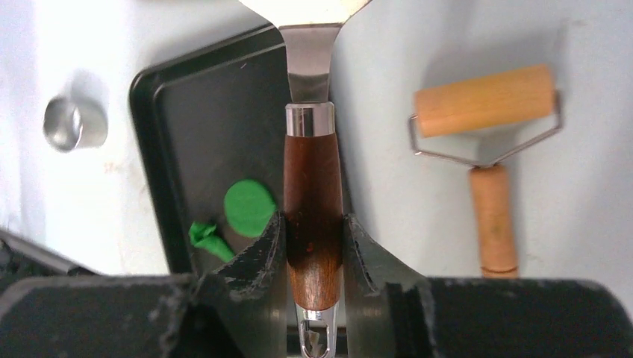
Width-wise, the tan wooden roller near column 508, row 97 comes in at 4 centimetres.
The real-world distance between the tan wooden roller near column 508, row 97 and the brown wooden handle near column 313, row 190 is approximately 19 centimetres.
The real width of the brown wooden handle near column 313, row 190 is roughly 2 centimetres.
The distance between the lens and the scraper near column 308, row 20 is 11 centimetres.
